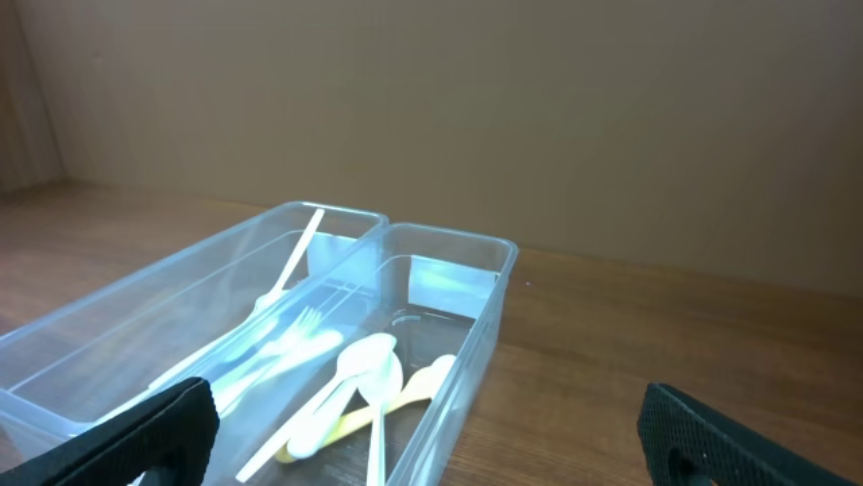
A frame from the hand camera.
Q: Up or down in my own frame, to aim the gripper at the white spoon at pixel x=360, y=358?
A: Down.
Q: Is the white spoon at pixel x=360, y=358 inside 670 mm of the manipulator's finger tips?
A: Yep.
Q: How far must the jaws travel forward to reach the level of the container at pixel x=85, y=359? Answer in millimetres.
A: 192 mm.
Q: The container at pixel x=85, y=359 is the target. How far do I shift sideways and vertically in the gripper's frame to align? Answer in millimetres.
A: 265 mm to the left, 150 mm down.
